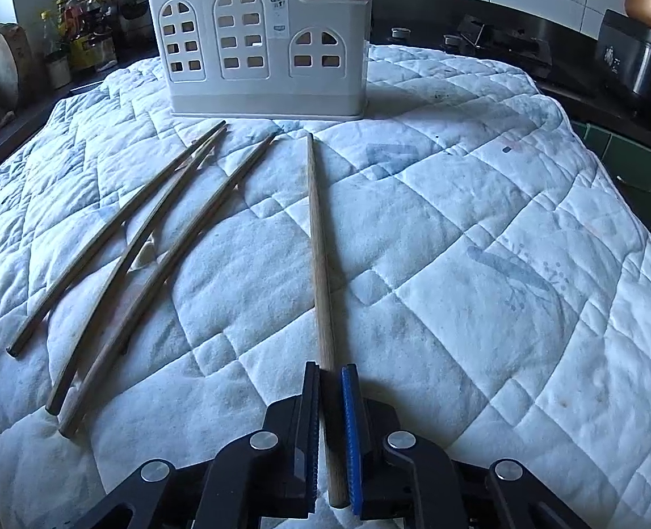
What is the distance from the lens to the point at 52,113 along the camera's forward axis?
1.261ft

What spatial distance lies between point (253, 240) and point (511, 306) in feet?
0.435

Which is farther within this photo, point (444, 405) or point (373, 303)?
point (373, 303)

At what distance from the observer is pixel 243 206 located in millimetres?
199

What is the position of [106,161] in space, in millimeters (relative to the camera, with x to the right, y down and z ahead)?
(-190, -93, 253)

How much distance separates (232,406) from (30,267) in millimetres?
177

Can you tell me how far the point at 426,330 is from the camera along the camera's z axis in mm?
143

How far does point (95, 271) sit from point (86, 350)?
2.12 inches

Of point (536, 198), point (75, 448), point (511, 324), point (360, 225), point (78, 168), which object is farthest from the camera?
point (78, 168)

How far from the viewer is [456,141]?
256mm

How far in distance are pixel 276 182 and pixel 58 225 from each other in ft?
0.541

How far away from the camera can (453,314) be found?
0.484 ft

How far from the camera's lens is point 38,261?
0.572ft

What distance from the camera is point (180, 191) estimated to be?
0.211 m

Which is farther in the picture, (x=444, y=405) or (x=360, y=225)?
(x=360, y=225)

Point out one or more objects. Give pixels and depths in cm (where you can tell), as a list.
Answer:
- white utensil holder [265, 42]: 23.4 cm
- dark appliance [650, 64]

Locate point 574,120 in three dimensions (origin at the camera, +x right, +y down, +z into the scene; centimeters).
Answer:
(47.5, -28.7, 50.4)

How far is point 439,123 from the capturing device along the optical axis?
0.909 ft
